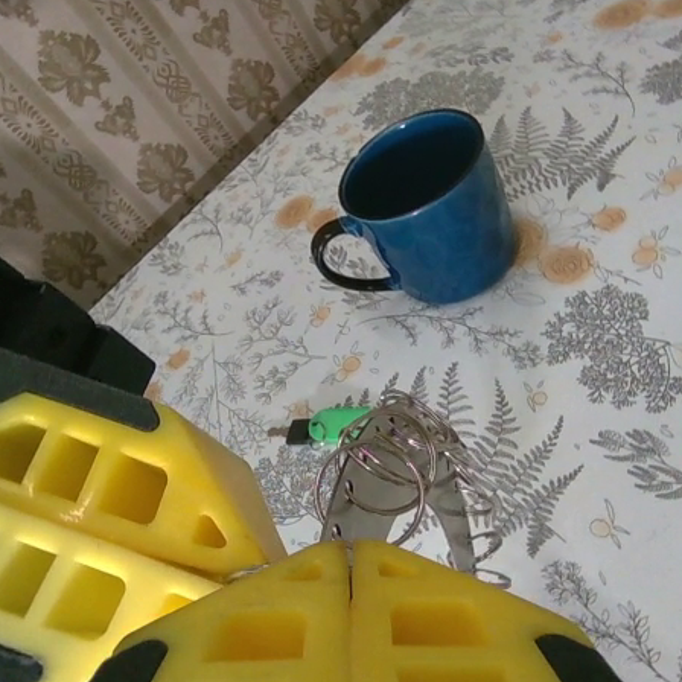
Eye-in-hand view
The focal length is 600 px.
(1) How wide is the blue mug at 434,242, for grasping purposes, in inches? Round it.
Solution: Around 4 in
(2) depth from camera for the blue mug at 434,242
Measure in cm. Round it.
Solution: Around 33 cm
